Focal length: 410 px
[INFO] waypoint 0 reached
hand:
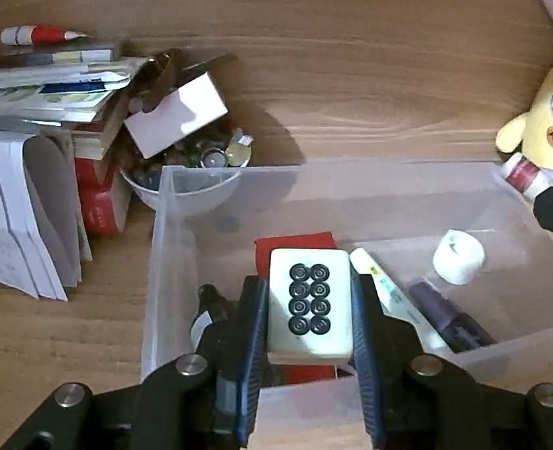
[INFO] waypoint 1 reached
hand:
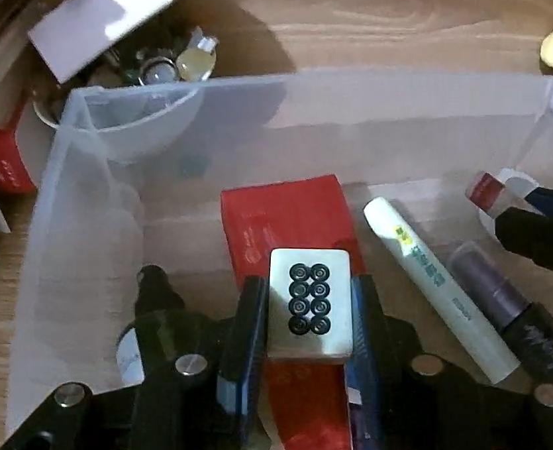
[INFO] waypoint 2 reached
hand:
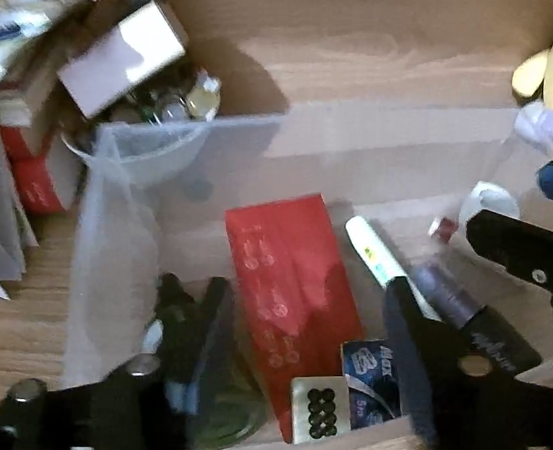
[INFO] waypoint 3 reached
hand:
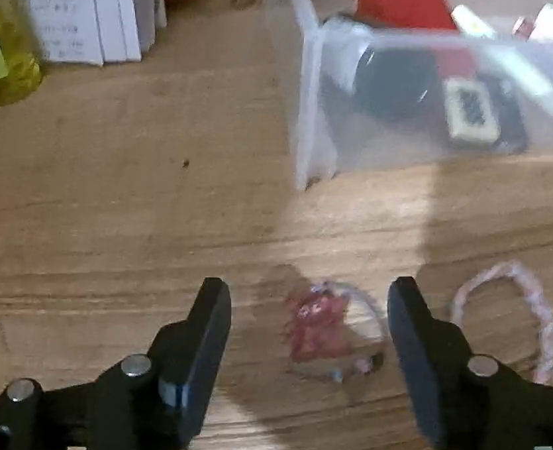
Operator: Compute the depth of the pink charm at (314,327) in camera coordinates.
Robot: about 14.2cm
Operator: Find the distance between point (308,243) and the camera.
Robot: about 16.0cm
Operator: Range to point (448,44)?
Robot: about 11.4cm
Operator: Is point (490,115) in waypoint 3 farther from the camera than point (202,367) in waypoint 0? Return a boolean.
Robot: true
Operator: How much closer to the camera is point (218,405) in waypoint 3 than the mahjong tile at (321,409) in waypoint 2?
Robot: 3.3cm
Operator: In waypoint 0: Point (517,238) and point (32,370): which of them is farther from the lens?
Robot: point (517,238)
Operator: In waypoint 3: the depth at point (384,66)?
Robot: about 12.1cm
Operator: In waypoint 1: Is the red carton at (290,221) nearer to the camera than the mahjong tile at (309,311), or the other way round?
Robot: the mahjong tile
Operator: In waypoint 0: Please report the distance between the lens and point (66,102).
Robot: about 20.9cm
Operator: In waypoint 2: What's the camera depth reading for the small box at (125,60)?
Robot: about 20.0cm
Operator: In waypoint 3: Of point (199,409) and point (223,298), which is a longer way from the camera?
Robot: point (223,298)
